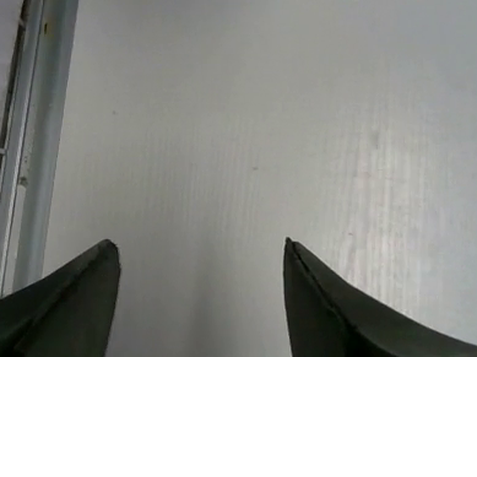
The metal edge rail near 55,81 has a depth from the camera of 13 inches.
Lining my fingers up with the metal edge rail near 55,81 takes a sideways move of 4 inches to the left.
